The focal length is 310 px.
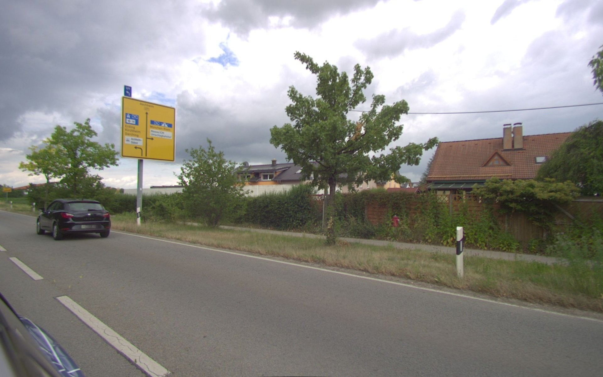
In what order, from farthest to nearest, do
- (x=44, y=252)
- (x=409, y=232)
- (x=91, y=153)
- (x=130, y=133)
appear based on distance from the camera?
(x=91, y=153)
(x=130, y=133)
(x=409, y=232)
(x=44, y=252)

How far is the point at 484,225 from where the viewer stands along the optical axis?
1145 centimetres

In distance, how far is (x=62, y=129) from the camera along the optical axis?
23.2 m

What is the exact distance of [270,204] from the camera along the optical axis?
1813 centimetres

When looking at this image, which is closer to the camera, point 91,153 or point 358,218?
point 358,218

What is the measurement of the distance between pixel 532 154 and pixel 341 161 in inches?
1071

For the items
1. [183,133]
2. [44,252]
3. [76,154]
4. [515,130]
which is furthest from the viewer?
[515,130]

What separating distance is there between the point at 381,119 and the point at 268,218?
10246 millimetres

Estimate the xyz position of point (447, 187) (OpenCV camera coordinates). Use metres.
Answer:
(12.36, 0.01, 25.72)

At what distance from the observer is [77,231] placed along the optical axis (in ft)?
32.1

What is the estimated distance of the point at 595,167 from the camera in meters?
11.5

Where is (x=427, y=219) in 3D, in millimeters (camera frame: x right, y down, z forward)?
(5462, 1303, 13058)

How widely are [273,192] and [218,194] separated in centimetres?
472

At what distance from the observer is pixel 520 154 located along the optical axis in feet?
93.6

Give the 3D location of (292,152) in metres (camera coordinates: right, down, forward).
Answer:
(-0.13, -1.00, 9.15)

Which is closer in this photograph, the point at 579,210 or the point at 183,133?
the point at 579,210

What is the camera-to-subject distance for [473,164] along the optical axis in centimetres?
2961

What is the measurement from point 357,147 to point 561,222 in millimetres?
7451

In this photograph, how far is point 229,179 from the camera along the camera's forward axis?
14.5m

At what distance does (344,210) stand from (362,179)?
604cm

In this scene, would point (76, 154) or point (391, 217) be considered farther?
point (76, 154)

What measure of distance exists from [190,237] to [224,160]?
11.9 ft

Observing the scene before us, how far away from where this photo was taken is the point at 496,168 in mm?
27810
